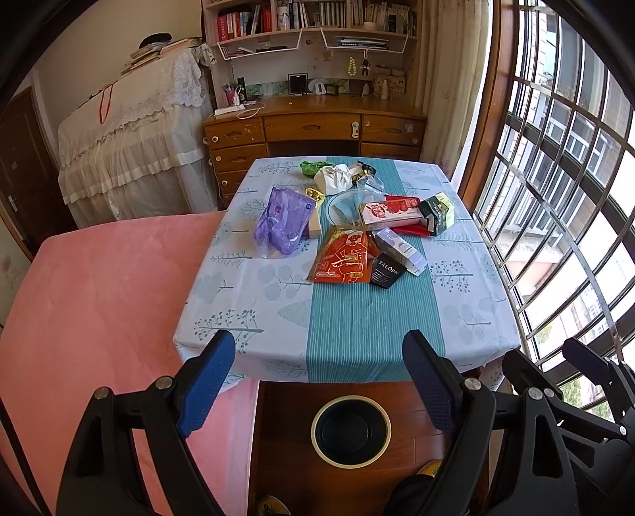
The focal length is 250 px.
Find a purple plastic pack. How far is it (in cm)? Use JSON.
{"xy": [283, 221], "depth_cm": 48.2}
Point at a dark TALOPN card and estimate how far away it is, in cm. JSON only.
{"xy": [387, 269], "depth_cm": 45.3}
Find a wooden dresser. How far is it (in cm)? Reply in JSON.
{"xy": [312, 124], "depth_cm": 108.1}
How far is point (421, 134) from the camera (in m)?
1.062
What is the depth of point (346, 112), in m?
1.021
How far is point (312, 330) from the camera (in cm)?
38.9
